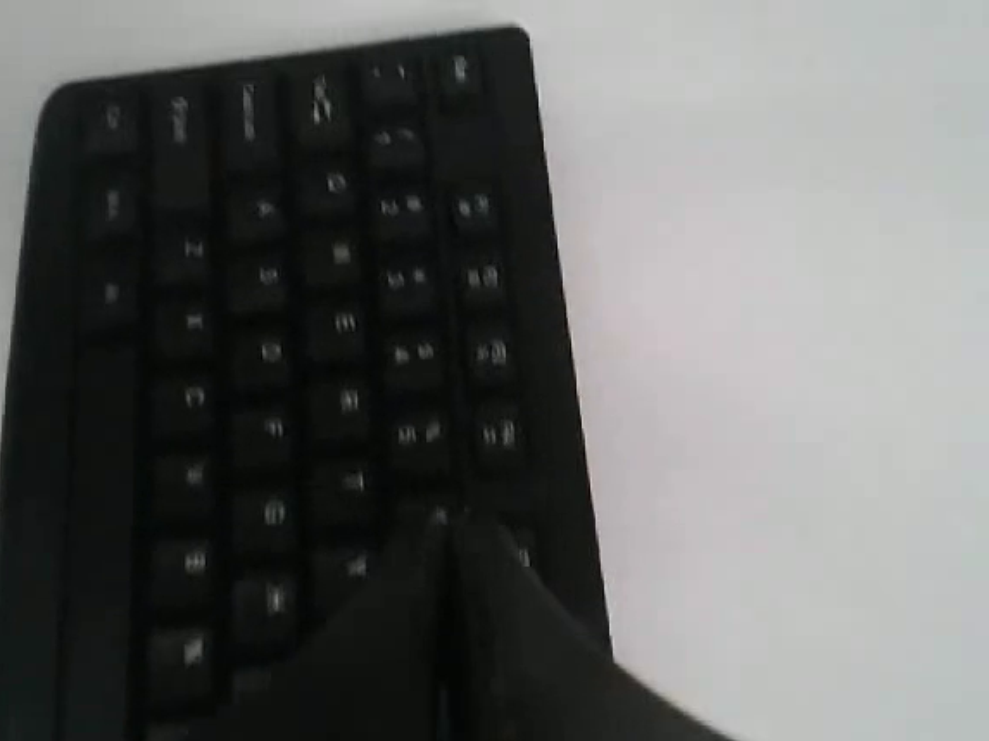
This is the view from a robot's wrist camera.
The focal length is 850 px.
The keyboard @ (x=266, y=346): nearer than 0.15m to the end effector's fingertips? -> yes
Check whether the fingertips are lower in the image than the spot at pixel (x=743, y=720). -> no
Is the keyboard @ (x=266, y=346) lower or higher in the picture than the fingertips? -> higher
